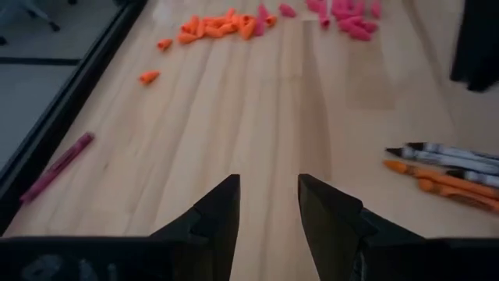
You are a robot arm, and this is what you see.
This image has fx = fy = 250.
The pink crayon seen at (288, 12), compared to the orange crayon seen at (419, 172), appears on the left side in the image.
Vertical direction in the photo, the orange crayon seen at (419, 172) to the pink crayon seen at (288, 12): up.
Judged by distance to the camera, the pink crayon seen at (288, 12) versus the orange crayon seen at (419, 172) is farther.
